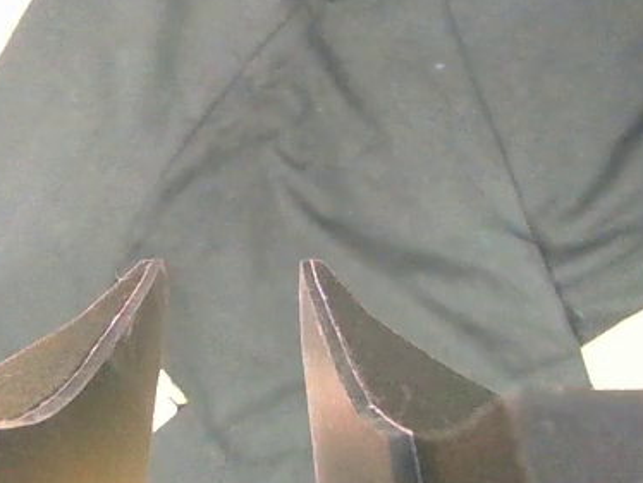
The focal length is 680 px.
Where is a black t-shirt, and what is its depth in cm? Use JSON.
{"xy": [392, 81], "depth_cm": 28.6}
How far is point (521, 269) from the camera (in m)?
0.297
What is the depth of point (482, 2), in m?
0.268
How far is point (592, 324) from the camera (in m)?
0.297
